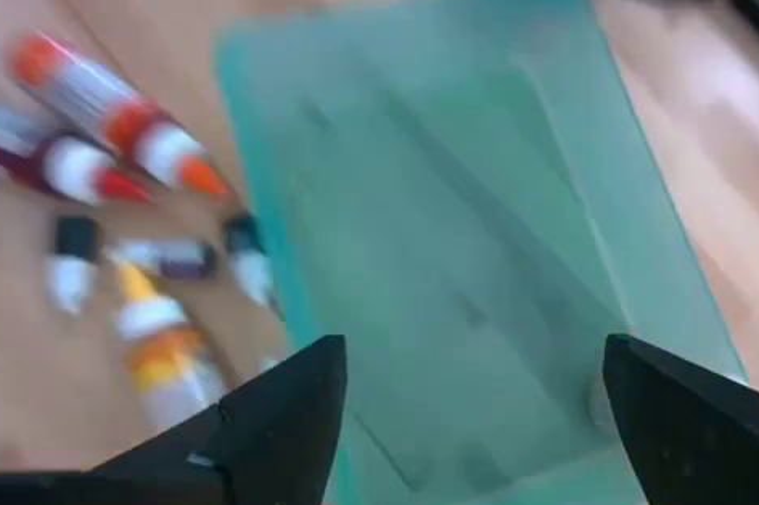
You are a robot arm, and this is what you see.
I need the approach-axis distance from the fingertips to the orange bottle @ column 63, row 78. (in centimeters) The along-axis distance from the fingertips to the orange bottle @ column 63, row 78 works out to 17.7cm.
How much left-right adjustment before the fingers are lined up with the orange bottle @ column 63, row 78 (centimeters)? The TCP must translate sideways to align with the orange bottle @ column 63, row 78, by 19.6cm to the left.
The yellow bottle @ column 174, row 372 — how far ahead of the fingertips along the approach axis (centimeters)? The approach depth from the fingertips to the yellow bottle @ column 174, row 372 is about 10.6cm.
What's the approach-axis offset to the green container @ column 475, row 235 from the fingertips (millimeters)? The along-axis distance from the fingertips to the green container @ column 475, row 235 works out to 191mm.
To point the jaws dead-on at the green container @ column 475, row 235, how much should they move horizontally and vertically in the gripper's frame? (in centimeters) In the end effector's frame, pointing the fingers straight at the green container @ column 475, row 235 calls for a shift of 1.0cm to the right and 2.8cm down.
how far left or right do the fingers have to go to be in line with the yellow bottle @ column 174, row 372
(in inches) Laterally, the yellow bottle @ column 174, row 372 lies away from the gripper tips by 5.1in to the left.
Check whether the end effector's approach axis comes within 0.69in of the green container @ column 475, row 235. no
